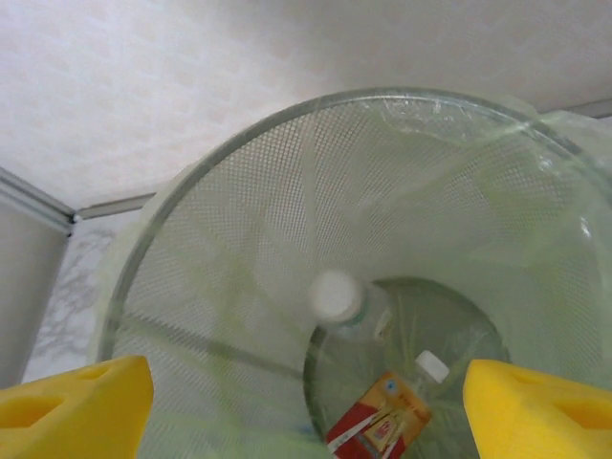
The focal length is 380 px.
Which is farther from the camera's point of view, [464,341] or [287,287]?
[464,341]

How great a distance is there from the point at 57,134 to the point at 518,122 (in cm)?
61.4

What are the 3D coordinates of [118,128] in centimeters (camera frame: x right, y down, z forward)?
(-27.3, -15.1, 54.3)

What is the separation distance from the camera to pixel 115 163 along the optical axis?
62.0 centimetres

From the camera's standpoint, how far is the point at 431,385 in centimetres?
38.7

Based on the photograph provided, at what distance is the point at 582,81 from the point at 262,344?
486 millimetres

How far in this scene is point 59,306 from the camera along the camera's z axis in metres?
0.636

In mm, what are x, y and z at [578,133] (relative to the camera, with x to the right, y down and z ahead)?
(116, -42, 159)

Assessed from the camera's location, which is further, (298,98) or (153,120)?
(153,120)

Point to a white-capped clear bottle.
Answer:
[337, 299]

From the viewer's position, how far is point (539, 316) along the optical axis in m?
0.255

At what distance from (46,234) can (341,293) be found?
26.60 inches

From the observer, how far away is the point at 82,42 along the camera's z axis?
16.41 inches

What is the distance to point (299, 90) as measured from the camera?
475 millimetres

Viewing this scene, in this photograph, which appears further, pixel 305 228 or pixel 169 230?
pixel 305 228

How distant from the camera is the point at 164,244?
235 mm

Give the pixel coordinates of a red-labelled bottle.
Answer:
(382,426)

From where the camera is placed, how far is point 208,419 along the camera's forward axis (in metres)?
0.250

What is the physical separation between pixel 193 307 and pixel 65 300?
1.659ft
